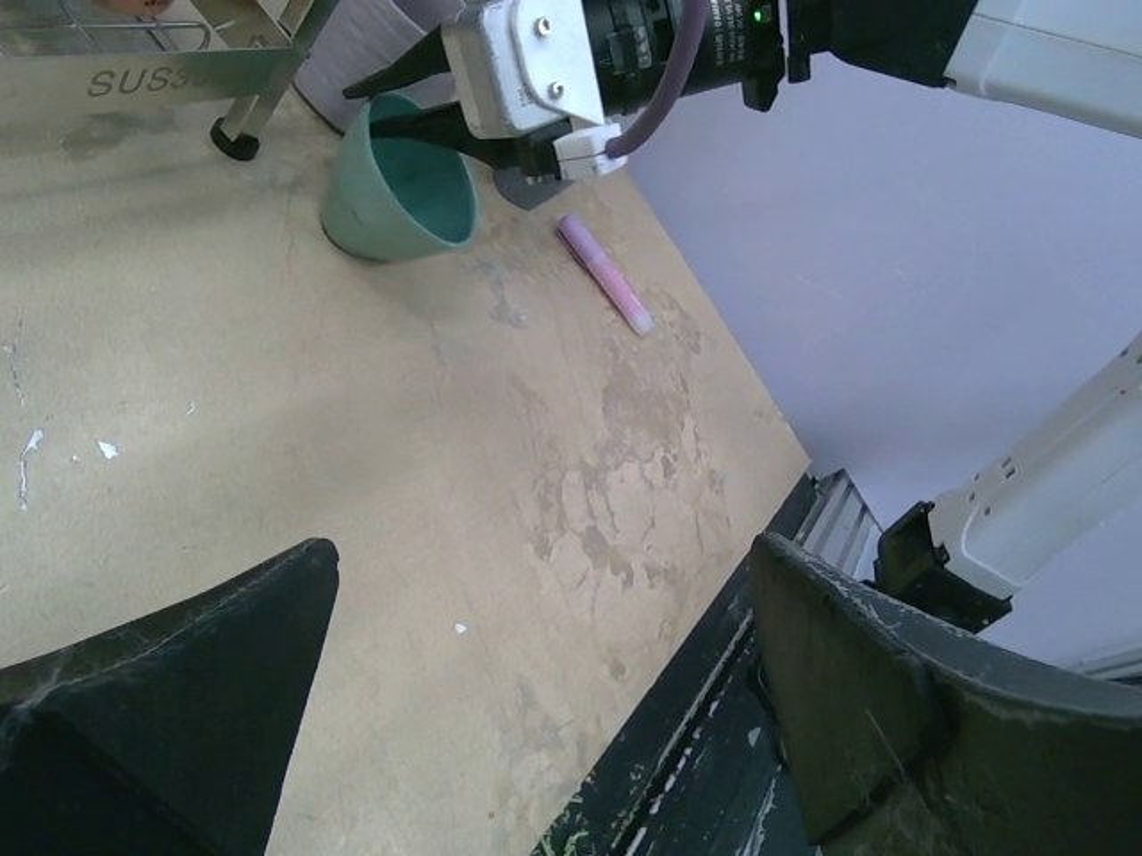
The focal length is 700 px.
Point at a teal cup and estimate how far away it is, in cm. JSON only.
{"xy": [386, 222], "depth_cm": 35.6}
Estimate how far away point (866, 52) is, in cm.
29.2
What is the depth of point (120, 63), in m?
0.251
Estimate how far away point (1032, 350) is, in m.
0.663
